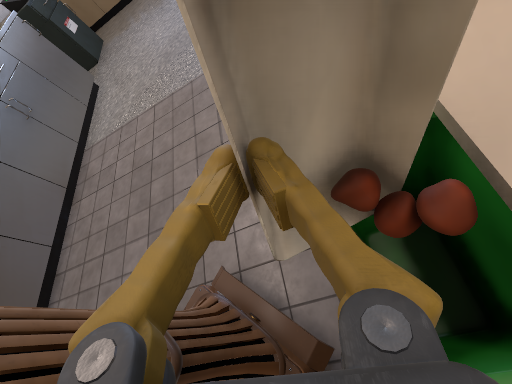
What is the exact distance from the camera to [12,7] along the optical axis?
2.957 m

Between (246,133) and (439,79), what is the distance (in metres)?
0.099

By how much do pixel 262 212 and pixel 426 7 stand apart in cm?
12.3

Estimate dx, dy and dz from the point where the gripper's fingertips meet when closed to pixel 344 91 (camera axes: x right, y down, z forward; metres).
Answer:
(0.056, -0.045, 0.019)

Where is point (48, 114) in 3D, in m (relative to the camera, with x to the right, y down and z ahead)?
(-1.834, -0.685, 2.313)

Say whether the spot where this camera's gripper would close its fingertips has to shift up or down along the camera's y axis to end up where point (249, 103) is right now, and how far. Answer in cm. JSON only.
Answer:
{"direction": "up", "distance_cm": 3.1}

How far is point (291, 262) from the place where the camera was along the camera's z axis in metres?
1.128

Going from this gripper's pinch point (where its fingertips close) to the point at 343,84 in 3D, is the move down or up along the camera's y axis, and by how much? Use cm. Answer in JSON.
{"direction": "up", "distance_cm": 4.8}

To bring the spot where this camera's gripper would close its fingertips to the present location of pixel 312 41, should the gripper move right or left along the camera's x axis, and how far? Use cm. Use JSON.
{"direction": "right", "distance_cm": 3.0}

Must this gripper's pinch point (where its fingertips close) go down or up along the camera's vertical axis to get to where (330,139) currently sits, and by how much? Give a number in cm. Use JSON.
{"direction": "up", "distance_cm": 2.2}

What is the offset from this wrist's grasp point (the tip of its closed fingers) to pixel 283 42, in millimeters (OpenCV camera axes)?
(16, -54, -17)

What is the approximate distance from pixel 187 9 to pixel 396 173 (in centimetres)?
17.5

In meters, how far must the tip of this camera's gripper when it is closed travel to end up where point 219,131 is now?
1.646

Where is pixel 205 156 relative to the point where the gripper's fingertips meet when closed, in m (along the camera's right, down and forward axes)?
(-0.321, -0.214, 1.547)

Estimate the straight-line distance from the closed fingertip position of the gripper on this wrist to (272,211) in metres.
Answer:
0.034

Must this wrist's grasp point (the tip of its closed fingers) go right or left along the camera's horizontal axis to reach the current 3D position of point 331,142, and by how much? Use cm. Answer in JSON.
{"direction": "right", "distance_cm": 5.6}

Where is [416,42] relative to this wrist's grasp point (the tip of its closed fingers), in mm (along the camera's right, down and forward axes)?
(80, -57, -10)

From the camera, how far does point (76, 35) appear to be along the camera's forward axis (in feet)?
10.770

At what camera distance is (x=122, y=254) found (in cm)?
167.5

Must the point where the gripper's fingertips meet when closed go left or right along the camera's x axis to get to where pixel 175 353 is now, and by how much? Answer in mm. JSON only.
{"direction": "left", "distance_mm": 165}
